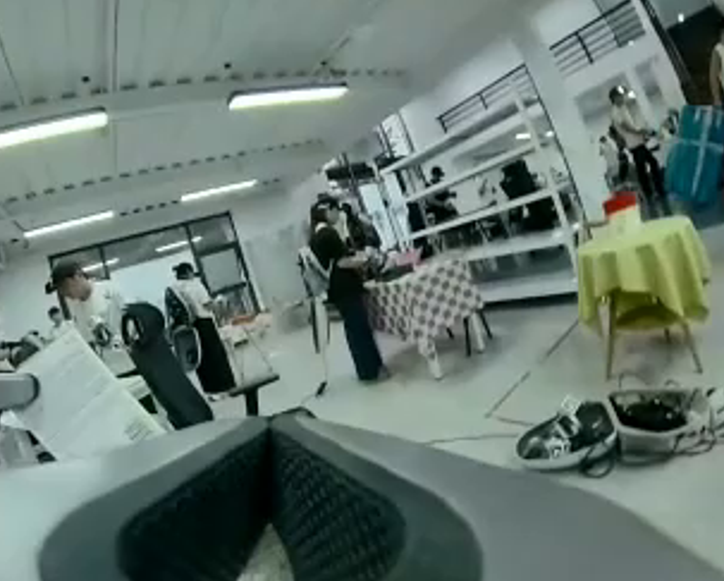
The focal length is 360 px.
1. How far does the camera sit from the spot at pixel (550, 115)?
The camera is 305.8 centimetres from the spot at pixel (550, 115).
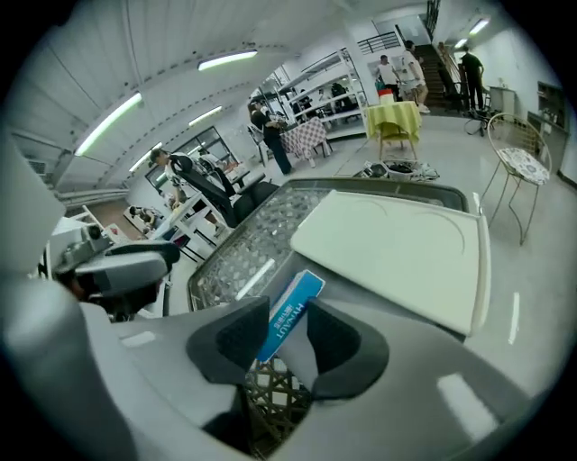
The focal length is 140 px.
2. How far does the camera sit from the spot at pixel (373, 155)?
The camera is 174.4 centimetres from the spot at pixel (373, 155).
